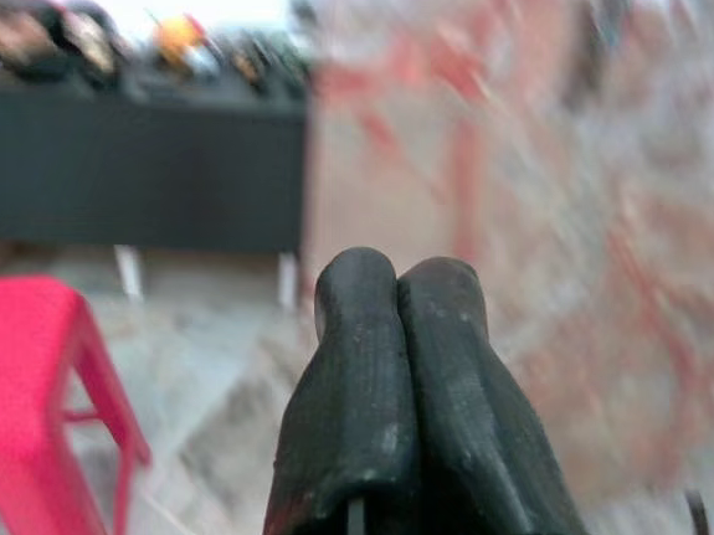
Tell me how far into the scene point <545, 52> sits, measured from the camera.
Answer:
Around 14.1 inches.
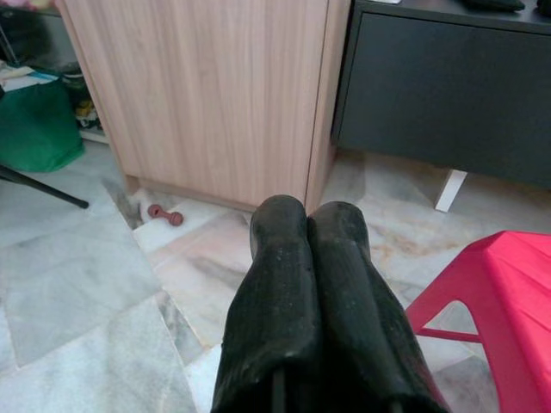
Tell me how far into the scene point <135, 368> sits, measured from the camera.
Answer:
Around 26.0 inches.
